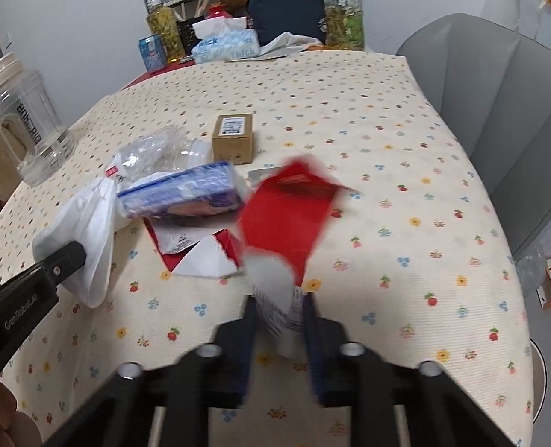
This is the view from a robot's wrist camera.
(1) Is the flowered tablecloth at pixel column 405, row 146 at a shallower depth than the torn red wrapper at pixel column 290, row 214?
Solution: no
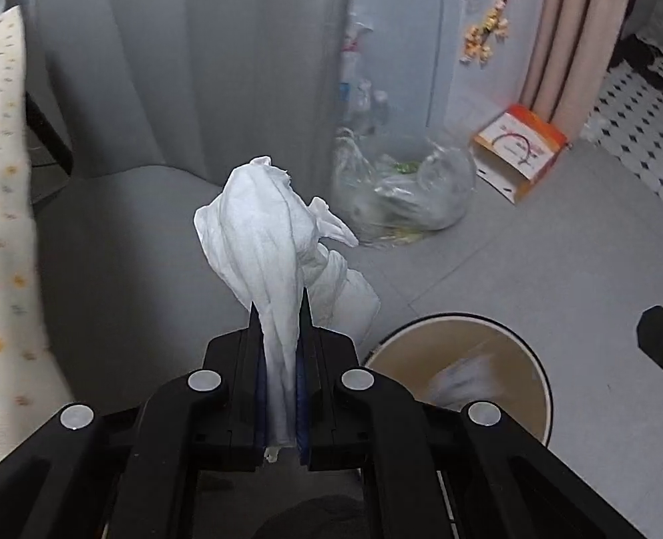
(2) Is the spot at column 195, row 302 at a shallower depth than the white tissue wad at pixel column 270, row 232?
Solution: no
